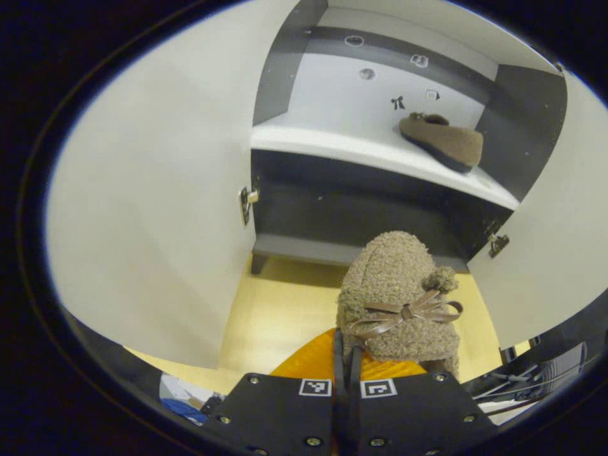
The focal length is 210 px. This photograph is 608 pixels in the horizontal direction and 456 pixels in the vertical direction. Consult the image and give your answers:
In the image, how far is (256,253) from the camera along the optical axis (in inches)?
13.16

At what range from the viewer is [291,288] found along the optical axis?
395 millimetres

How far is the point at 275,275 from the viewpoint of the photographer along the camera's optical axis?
416 mm

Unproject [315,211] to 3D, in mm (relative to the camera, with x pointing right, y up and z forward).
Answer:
(23, 37, 406)

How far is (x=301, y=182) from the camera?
0.46 meters

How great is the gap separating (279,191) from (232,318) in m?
0.32

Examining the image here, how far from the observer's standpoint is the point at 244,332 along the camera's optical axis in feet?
1.02

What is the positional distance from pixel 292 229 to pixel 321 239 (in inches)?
2.23

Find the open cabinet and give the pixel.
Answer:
(380,209)

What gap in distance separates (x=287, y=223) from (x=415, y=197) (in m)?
0.34

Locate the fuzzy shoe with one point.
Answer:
(398, 297)

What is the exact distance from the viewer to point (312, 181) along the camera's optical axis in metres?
0.46

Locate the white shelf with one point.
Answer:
(315, 142)

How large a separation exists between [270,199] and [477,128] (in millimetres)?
541

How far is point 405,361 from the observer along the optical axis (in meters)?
0.07

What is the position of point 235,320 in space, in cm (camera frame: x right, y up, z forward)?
(-13.7, -19.2, 33.0)

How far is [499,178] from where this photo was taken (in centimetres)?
25.8
